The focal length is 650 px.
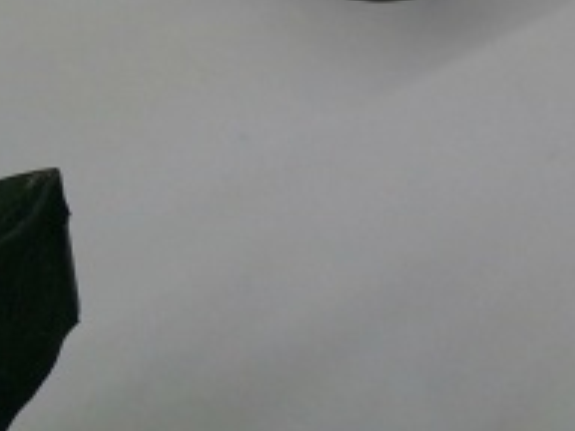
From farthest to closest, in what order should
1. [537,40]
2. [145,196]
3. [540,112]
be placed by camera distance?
1. [537,40]
2. [540,112]
3. [145,196]

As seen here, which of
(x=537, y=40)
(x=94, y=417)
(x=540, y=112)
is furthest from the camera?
(x=537, y=40)

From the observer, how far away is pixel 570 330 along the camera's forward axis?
7.19 inches

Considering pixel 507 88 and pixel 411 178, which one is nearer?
pixel 411 178

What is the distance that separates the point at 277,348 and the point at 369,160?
0.08 meters

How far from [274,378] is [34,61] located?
0.17 meters

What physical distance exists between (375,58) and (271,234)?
9.7 centimetres

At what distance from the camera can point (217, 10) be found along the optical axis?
0.28 m

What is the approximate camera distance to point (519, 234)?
0.20 m

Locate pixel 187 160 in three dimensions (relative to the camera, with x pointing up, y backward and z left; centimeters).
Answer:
(1.9, -22.7, 3.4)

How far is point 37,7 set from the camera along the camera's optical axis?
0.934 feet

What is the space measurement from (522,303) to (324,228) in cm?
6.5

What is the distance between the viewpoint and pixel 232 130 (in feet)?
0.78

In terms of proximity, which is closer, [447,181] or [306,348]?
[306,348]

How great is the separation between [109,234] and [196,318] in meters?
0.04

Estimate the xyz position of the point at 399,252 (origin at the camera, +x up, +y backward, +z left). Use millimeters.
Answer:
(-12, -201, -35)

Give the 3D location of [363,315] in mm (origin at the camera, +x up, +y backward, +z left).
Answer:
(-29, -188, -23)

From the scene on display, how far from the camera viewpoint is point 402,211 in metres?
0.21

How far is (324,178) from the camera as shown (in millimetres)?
221

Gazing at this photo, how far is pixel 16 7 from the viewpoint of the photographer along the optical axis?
28.5cm

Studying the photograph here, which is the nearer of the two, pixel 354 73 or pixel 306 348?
pixel 306 348

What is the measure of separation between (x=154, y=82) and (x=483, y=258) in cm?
14.0

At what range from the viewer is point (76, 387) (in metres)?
0.18
